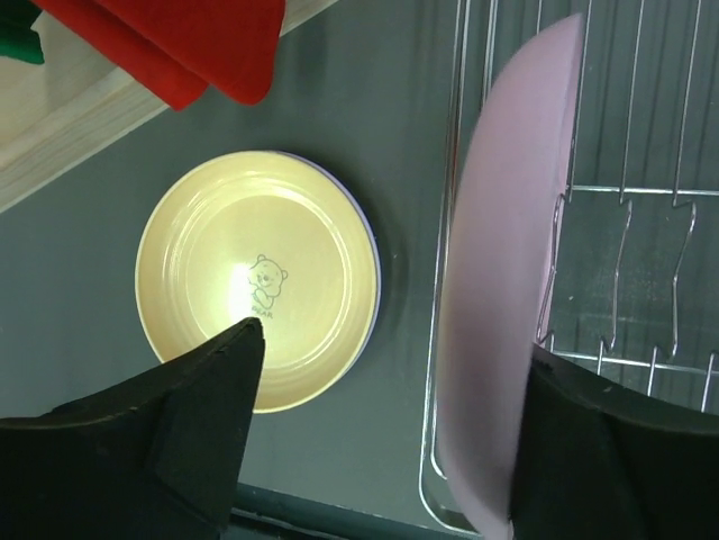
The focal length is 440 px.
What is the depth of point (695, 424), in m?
0.06
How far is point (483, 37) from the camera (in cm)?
31.4
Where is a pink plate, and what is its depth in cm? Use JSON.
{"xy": [494, 282], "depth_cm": 9.8}
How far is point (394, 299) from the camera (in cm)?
34.2
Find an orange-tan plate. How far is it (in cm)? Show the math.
Location: (256, 282)
Endpoints: (150, 216), (369, 334)
Span in pixels = sqrt((369 - 150)**2 + (334 - 216)**2) = 249 px
Actual span ~ 20.0 cm
Distance from the camera = focal length * actual span / span in pixels = 440 * 20.0 / 249 = 35.3 cm
